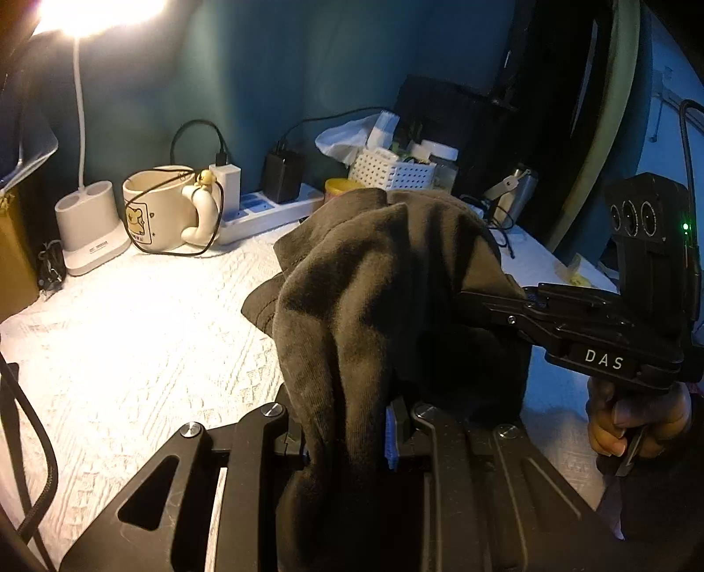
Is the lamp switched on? Yes, the lamp is glowing brightly.
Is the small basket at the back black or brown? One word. White
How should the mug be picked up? By its handle, clear of the cable.
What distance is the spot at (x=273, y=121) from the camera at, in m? Roughly 0.284 meters from the viewpoint.
